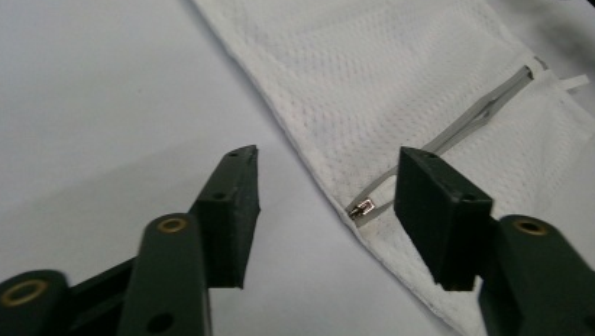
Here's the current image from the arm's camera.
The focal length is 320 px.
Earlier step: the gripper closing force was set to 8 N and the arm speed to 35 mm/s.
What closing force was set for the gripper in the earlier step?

The closing force was set to 8 N.

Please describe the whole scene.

A white mesh fabric item, which looks like a laundry bag, lies on a plain pale surface. A grey zipper with a small metal slider runs across it. Two black gripper fingers reach in from the bottom of the view, one on each side of the slider.

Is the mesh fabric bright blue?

No, the mesh fabric is white.

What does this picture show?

A black two-fingered gripper is positioned over a white mesh fabric item with a grey zipper, lying on a pale surface.

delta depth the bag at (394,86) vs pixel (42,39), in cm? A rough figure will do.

7 cm behind.

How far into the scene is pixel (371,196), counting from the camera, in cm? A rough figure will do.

Looks like 17 cm.

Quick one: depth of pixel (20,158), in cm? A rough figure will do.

12 cm or so.

